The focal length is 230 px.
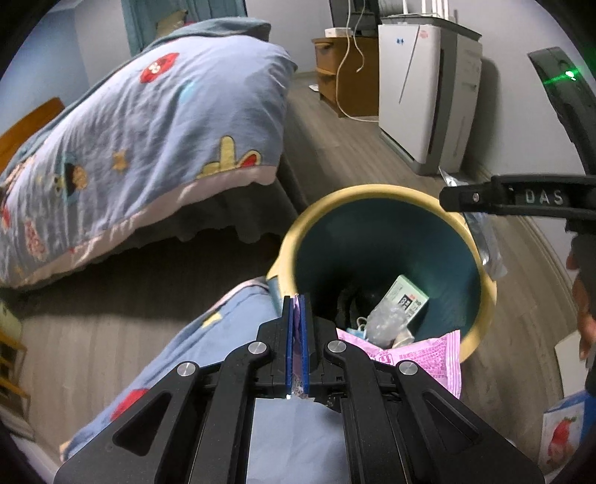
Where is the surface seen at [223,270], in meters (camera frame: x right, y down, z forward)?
(-0.195, 0.063, 0.577)

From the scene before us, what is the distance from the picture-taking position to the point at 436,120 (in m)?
0.572

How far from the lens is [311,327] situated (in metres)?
0.090

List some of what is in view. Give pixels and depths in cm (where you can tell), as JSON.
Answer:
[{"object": "blue cartoon quilt", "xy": [149, 123], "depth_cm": 25.1}, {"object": "white appliance", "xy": [421, 101], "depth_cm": 56.6}, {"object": "small box", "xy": [408, 300], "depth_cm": 36.4}, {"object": "wooden cabinet", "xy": [346, 78], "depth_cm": 96.4}, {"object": "blue cartoon cloth", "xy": [194, 354], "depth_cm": 21.1}, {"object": "pink snack wrapper", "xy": [417, 357]}]

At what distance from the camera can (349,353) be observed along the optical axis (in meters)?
0.074

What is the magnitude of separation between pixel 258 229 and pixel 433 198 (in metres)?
0.324

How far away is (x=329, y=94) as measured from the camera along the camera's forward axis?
116.6 cm

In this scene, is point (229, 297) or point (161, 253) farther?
point (161, 253)

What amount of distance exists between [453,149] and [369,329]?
2.472 ft

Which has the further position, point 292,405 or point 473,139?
point 473,139

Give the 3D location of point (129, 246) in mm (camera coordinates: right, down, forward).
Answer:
(-412, 2, 452)

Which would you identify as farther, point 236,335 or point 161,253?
point 161,253

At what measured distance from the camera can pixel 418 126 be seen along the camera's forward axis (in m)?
0.645

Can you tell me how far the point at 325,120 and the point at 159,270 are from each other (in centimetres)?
112.0

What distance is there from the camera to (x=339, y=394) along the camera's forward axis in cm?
6.6

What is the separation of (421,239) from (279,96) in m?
0.291

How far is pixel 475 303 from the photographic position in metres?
0.202

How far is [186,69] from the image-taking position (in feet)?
0.725
